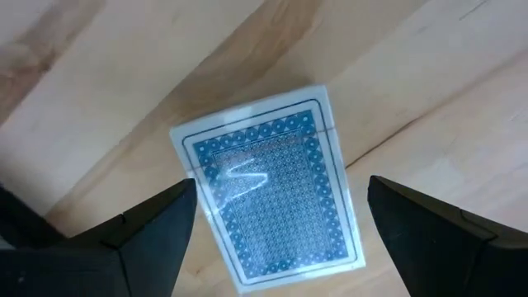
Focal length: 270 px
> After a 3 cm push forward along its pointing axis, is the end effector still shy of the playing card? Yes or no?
no
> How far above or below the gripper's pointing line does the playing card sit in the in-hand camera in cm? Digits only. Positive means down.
0.8
